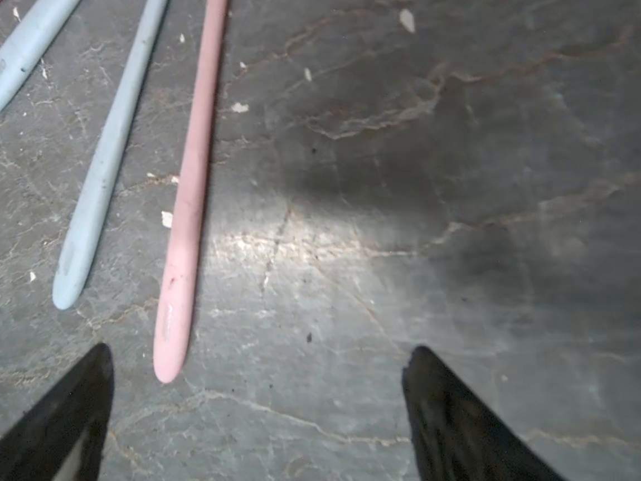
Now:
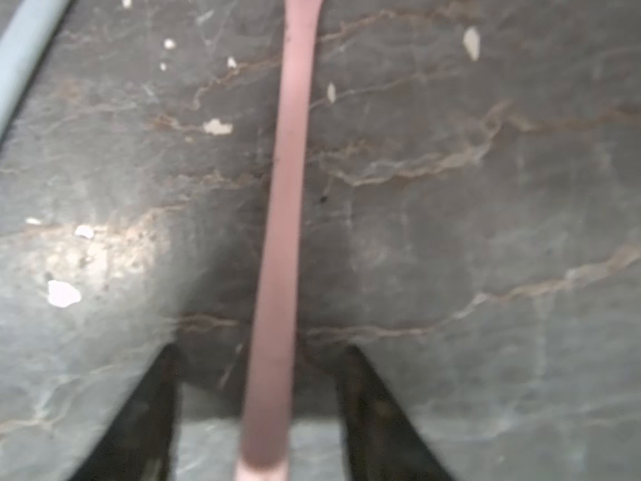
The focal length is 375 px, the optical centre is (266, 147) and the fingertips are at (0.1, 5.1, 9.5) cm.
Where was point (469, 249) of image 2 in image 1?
[436, 185]
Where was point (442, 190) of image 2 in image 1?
[404, 138]
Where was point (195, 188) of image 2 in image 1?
[232, 149]
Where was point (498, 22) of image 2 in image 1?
[426, 0]
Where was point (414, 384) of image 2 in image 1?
[409, 299]
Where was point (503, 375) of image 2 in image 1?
[492, 298]
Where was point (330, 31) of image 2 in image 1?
[300, 33]
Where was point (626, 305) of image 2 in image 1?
[616, 236]
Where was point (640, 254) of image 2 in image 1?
[620, 185]
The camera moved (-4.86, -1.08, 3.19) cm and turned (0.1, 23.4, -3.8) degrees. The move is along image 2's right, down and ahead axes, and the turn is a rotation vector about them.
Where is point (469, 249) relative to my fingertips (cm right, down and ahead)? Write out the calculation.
In image 1: (436, 185)
Lens distortion: small
With the camera's turn undone = (436, 185) rotated by (-0.1, -23.4, 3.8) degrees = (270, 188)
Shift in x = 270 - 469 = -199 px
Pixels from centre = 270 - 266 = 4 px
Depth = (focal length * move right - pixels from centre * move ahead) / shift = (375 * (-4.86) - 4 * 3.19) / (-199) = (-1822.5 - 12.76) / (-199) = -1835.26 / (-199) = 9.2 cm
Right of the camera = (x - centre x) * depth / focal length = (469 - 266) * 9.2 / 375 = 5.0 cm
Down from the camera = (y - centre y) * depth / focal length = (249 - 147) * 9.2 / 375 = 2.5 cm
From the fingertips = (right, down, depth) - fingertips = (5.0, 2.5, 9.2) - (0.1, 5.1, 9.5) = (4.9, -2.6, -0.3) cm
Would closing now pinch that exact spot? no
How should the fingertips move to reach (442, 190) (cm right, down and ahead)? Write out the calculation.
In image 1: (404, 138)
Lens distortion: small
With the camera's turn undone = (404, 138) rotated by (-0.1, -23.4, 3.8) degrees = (245, 143)
Shift in x = 245 - 442 = -197 px
Pixels from centre = 245 - 266 = -21 px
Depth = (focal length * move right - pixels from centre * move ahead) / shift = (375 * (-4.86) - (-21) * 3.19) / (-197) = (-1822.5 - (-66.99)) / (-197) = -1755.51 / (-197) = 8.9 cm
Right of the camera = (x - centre x) * depth / focal length = (442 - 266) * 8.9 / 375 = 4.2 cm
Down from the camera = (y - centre y) * depth / focal length = (190 - 147) * 8.9 / 375 = 1.0 cm
From the fingertips = (right, down, depth) - fingertips = (4.2, 1.0, 8.9) - (0.1, 5.1, 9.5) = (4.1, -4.1, -0.6) cm
Would closing now pinch that exact spot? no
